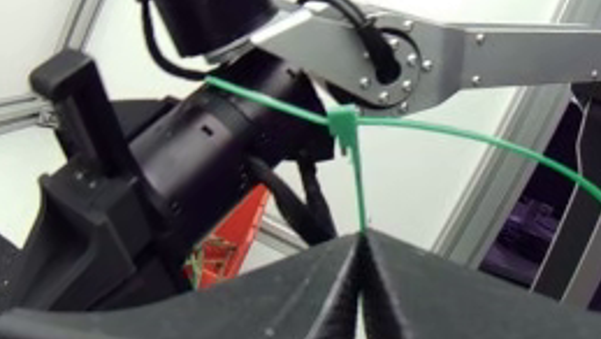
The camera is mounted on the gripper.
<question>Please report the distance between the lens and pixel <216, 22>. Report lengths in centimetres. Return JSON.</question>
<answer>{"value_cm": 22.9}</answer>
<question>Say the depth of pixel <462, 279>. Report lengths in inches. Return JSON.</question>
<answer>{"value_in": 2.8}</answer>
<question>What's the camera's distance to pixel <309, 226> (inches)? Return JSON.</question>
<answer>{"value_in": 10.0}</answer>
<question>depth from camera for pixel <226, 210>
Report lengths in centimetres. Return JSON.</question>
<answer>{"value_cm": 24.0}</answer>
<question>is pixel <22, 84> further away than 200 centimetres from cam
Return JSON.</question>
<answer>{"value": false}</answer>
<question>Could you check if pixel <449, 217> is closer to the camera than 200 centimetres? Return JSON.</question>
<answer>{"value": true}</answer>
